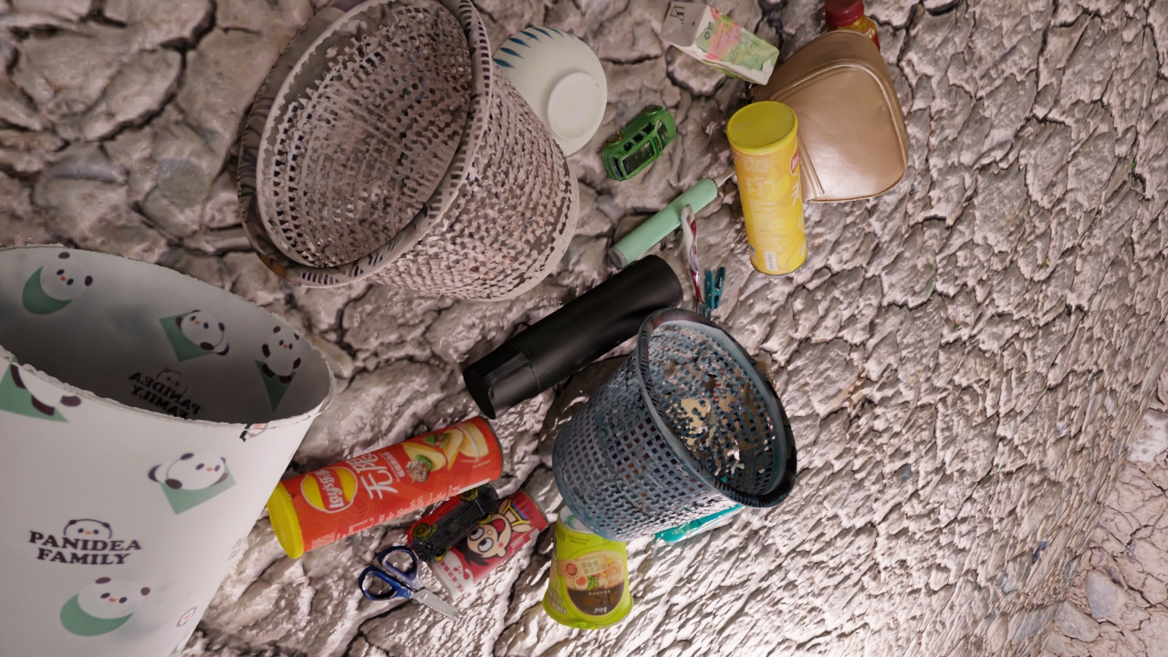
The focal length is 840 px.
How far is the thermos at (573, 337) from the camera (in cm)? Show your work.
Opposite edges: (472, 398), (676, 274)
Real size parallel to the image plane: about 24.4 cm
Apparent size = sqrt((676 - 472)^2 + (398 - 274)^2) = 239 px
Depth = focal length * real size / apparent size = 840 * 24.4 / 239 = 85.8 cm
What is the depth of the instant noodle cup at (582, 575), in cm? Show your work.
Opposite edges: (568, 506), (568, 626)
Real size parallel to the image plane: about 14.4 cm
Apparent size = 626 - 506 = 120 px
Depth = focal length * real size / apparent size = 840 * 14.4 / 120 = 100.8 cm
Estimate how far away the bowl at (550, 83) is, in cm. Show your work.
Opposite edges: (515, 33), (592, 137)
Real size parallel to the image plane: about 11.5 cm
Apparent size = sqrt((592 - 515)^2 + (137 - 33)^2) = 129 px
Depth = focal length * real size / apparent size = 840 * 11.5 / 129 = 74.9 cm
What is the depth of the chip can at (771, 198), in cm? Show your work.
Opposite edges: (759, 101), (772, 275)
Real size parallel to the image plane: about 19.4 cm
Apparent size = sqrt((772 - 759)^2 + (275 - 101)^2) = 174 px
Depth = focal length * real size / apparent size = 840 * 19.4 / 174 = 93.7 cm
